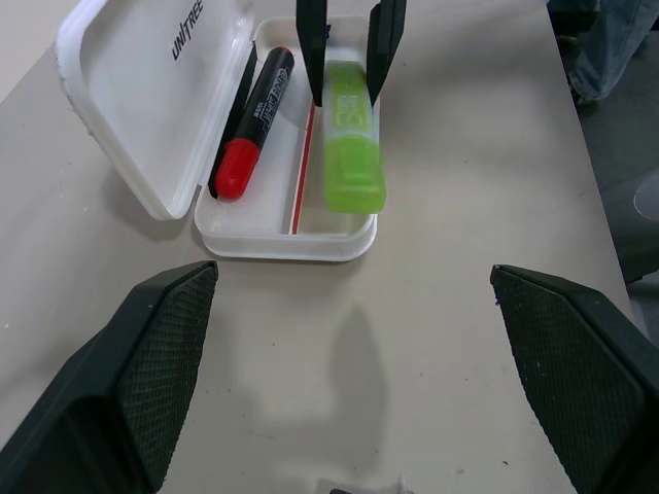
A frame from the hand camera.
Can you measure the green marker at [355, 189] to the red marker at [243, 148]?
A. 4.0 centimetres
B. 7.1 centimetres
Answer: B. 7.1 centimetres
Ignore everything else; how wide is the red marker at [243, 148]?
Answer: 1.4 centimetres
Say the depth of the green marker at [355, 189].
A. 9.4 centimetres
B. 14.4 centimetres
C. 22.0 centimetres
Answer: B. 14.4 centimetres
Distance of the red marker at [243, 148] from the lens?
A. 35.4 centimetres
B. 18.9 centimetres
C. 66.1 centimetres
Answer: B. 18.9 centimetres
